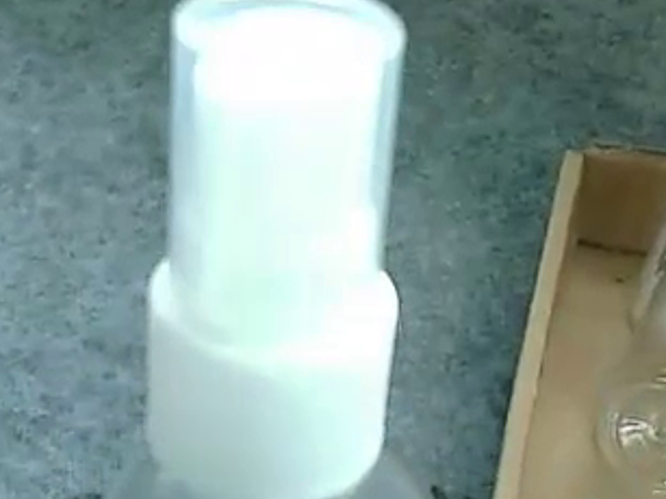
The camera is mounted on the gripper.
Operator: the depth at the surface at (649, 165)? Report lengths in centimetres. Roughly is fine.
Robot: roughly 29 cm
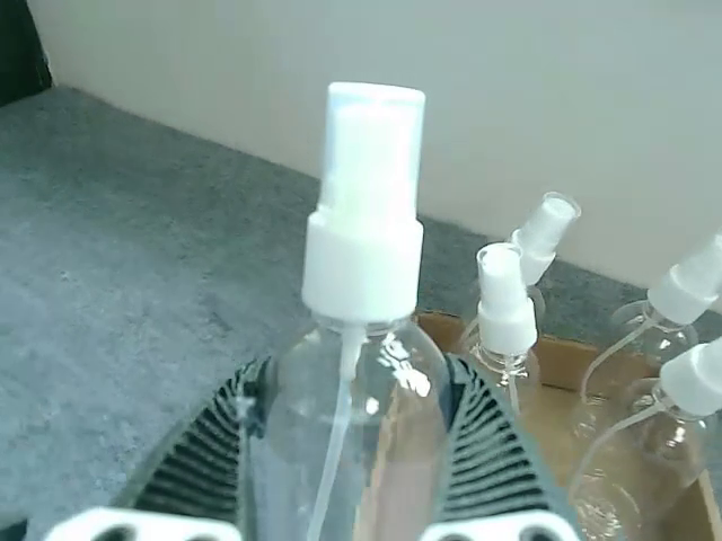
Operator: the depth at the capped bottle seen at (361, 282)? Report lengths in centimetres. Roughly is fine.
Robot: roughly 9 cm
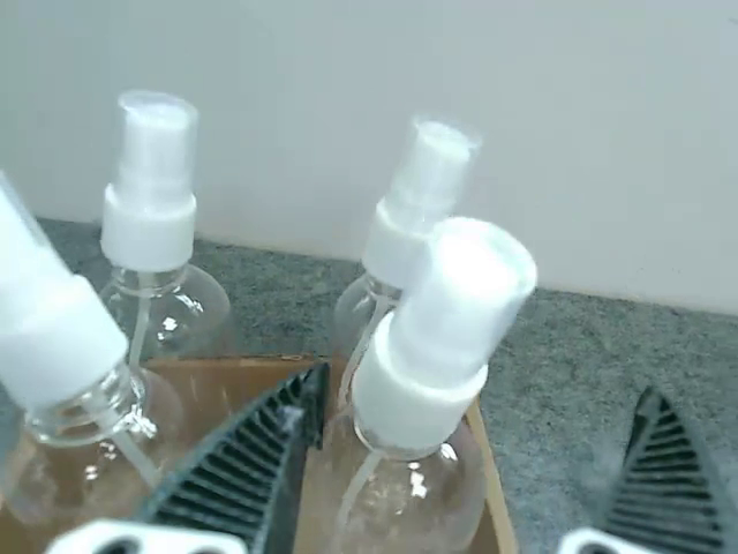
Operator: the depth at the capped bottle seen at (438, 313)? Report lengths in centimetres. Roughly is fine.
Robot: roughly 9 cm
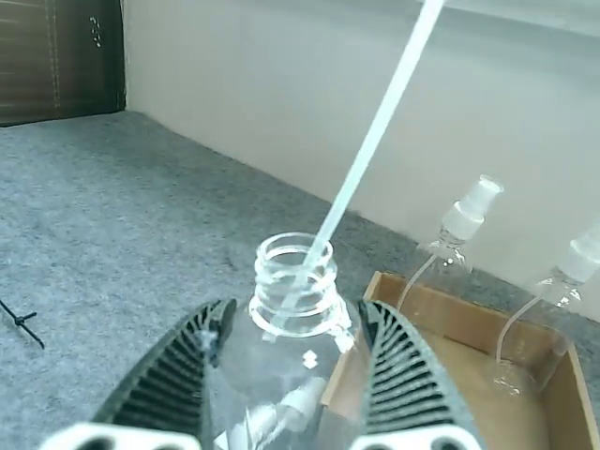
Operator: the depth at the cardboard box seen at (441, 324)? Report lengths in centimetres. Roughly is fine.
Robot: roughly 34 cm
